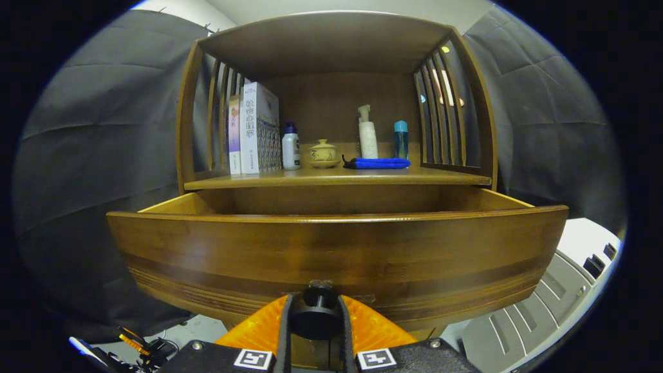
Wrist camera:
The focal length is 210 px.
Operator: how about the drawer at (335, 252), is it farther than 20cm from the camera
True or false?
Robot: False.
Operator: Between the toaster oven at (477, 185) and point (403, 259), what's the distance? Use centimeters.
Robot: I can't see the toaster oven here.
